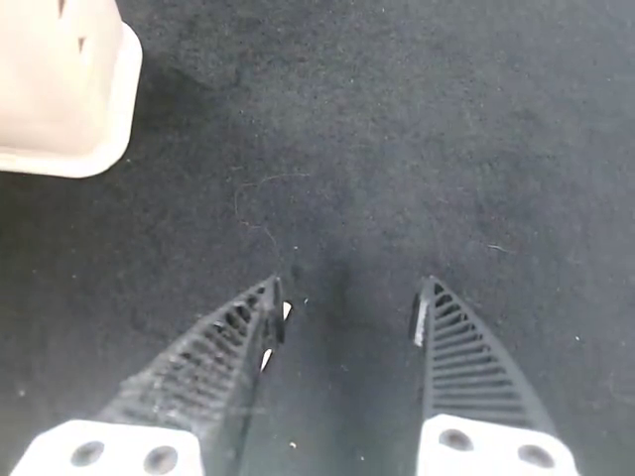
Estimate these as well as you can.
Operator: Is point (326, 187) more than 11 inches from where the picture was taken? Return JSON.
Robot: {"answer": false}
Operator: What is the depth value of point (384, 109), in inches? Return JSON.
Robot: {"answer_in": 7.4}
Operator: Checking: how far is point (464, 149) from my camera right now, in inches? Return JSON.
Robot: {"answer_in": 7.3}
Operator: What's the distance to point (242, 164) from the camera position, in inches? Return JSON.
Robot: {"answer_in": 6.8}
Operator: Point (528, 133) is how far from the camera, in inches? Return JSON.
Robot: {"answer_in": 7.6}
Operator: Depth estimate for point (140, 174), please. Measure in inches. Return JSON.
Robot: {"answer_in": 6.6}
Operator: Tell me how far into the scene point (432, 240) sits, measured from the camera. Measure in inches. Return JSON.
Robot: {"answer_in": 6.9}
